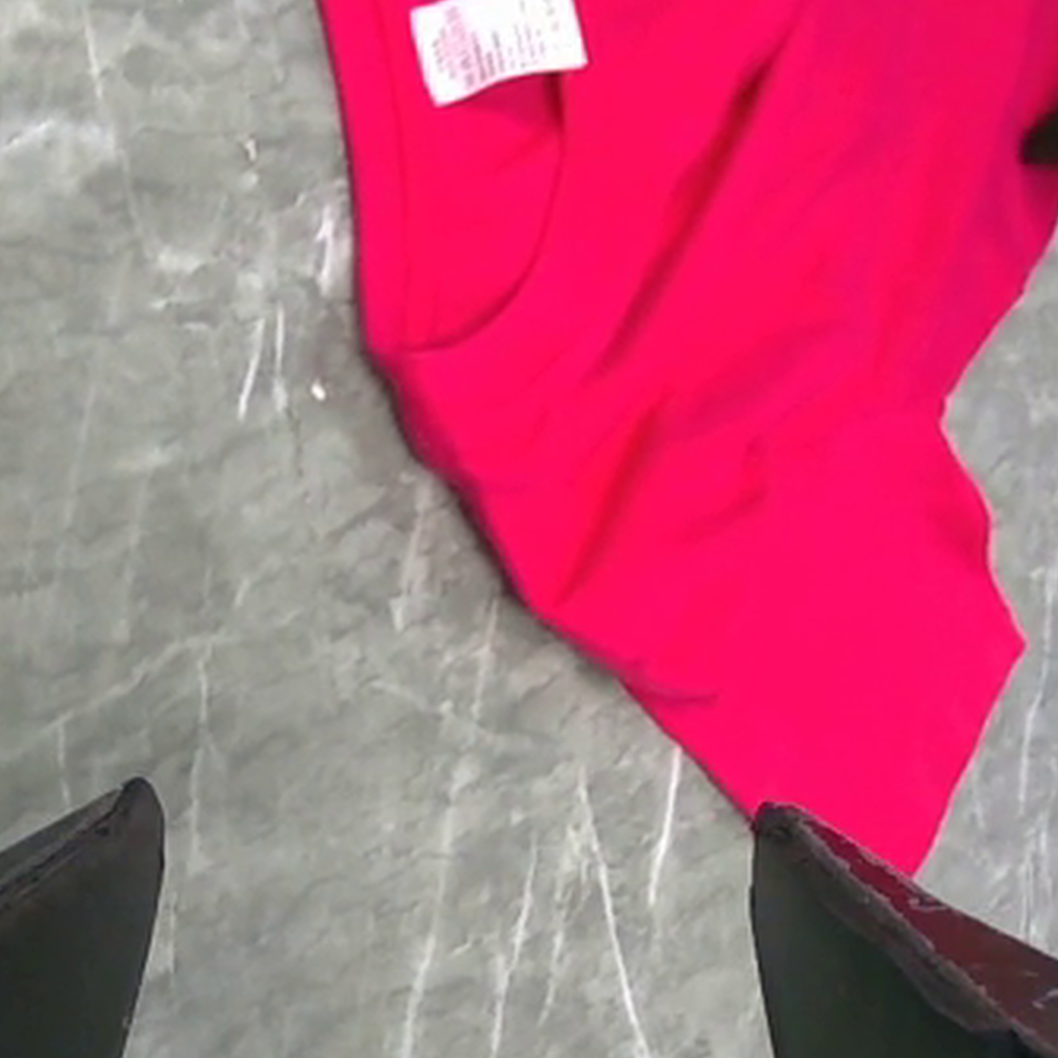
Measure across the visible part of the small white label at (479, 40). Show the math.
True size ≈ 4.1 cm
Opposite edges: (421, 57), (576, 14)
Size in pixels = sqrt((576 - 421)^2 + (57 - 14)^2) = 161 px
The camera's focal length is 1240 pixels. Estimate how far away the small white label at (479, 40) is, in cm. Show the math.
Depth = focal length * true size / size in pixels = 1240 * 4.1 / 161 = 31.6 cm
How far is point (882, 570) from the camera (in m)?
0.443
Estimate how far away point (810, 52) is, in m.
0.414
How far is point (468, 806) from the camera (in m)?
0.321
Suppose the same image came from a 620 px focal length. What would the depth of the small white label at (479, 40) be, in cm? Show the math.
Depth = focal length * true size / size in pixels = 620 * 4.1 / 161 = 15.8 cm
